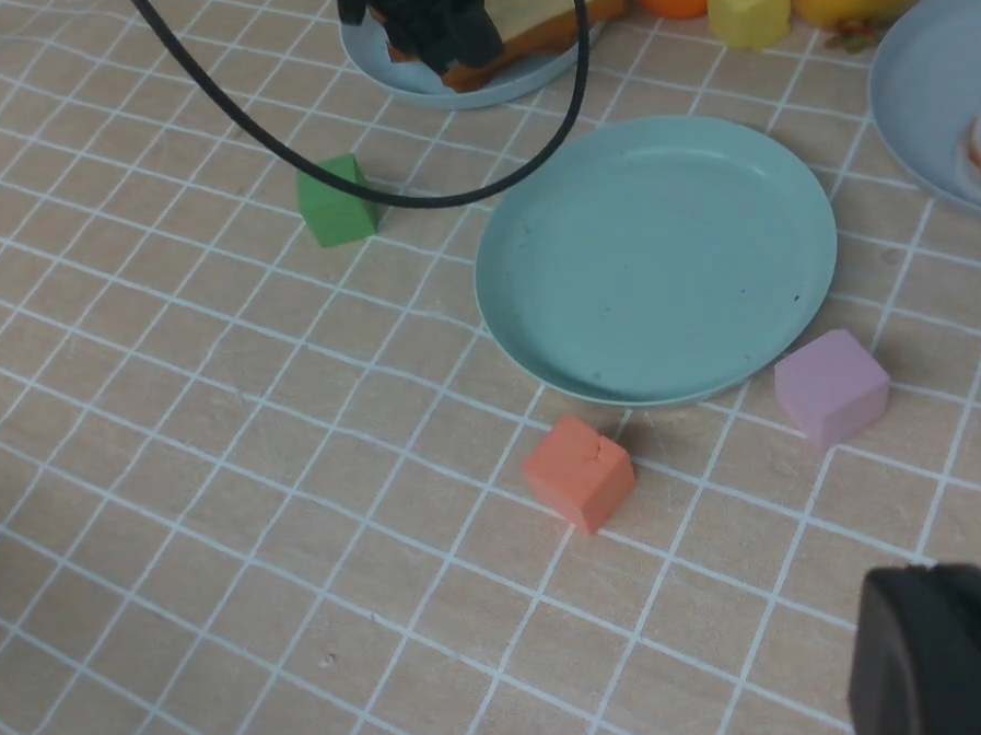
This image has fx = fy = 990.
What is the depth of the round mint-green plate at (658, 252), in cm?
52.7
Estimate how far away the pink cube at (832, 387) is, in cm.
44.1
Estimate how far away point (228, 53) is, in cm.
72.5
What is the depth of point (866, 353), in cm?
44.8
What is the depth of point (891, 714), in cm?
8.9
